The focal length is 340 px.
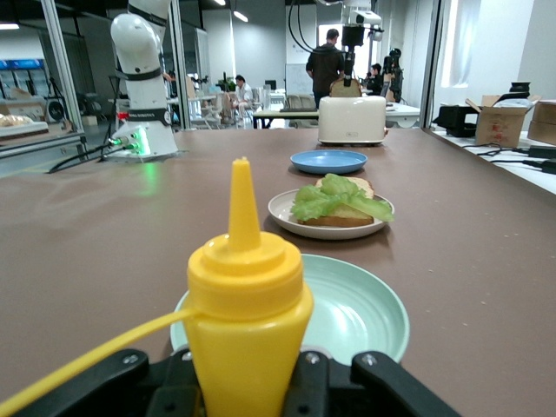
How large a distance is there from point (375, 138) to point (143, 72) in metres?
0.767

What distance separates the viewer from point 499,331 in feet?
0.964

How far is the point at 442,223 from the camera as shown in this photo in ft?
1.716

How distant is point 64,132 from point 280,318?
84.04 inches

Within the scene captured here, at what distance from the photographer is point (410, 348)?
0.907 feet

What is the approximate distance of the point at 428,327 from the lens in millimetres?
302

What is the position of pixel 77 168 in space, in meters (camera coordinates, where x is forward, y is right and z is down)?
(0.946, -0.574, -0.119)

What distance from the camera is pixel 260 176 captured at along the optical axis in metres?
0.808

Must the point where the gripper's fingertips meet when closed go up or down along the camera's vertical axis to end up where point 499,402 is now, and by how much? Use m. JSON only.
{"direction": "down", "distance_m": 0.072}

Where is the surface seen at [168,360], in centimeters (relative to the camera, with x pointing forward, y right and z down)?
(11.5, -3.8, 5.2)

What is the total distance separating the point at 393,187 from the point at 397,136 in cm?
73.7

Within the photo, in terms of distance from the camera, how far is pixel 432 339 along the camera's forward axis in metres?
0.286

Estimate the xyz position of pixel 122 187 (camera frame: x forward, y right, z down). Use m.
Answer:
(0.750, -0.354, -0.051)

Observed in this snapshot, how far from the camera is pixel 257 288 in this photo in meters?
0.089

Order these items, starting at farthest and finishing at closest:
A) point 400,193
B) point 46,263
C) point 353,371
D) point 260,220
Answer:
point 400,193
point 260,220
point 46,263
point 353,371

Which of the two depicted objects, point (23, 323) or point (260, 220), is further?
point (260, 220)

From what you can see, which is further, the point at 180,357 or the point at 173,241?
the point at 173,241

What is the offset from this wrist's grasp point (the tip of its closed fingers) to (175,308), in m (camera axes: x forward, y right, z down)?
(0.160, -0.090, 0.036)

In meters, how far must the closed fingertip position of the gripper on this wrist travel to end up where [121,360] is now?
0.067

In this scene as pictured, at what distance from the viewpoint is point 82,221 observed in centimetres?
56.1

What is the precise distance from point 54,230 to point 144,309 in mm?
303

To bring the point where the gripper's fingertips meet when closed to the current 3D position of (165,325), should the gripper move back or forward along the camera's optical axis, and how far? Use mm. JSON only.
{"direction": "back", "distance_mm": 62}

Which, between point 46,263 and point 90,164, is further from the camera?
point 90,164

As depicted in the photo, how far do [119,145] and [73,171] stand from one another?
0.160 m

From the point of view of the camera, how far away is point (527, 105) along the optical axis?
111.7 cm

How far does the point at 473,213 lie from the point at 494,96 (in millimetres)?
995

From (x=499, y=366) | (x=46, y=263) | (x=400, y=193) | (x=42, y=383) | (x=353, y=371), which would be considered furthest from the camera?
(x=400, y=193)
